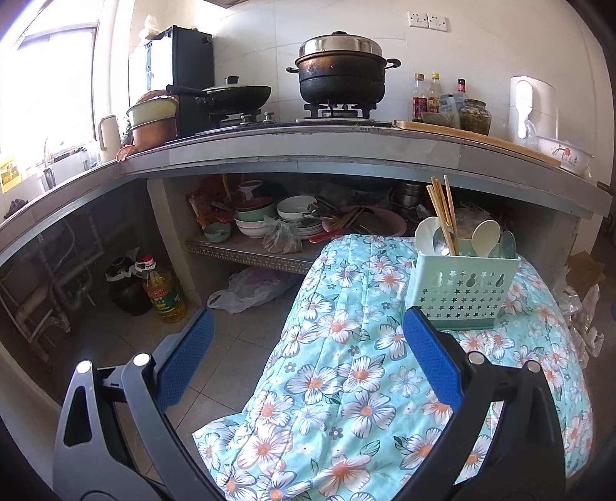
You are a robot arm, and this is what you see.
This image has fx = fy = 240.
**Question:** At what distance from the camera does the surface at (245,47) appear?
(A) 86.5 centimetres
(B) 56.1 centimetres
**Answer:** A

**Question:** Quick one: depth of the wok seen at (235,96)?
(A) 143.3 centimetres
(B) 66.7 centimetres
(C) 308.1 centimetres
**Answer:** B

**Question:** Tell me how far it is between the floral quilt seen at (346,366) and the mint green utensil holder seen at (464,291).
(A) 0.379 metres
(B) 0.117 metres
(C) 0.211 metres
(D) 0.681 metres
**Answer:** C

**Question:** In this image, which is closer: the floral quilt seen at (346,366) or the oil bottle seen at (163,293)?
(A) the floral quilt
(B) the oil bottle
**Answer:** A

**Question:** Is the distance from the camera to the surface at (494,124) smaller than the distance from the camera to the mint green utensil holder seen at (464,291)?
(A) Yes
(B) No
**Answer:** B

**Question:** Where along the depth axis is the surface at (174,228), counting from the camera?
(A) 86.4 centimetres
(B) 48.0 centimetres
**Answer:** A

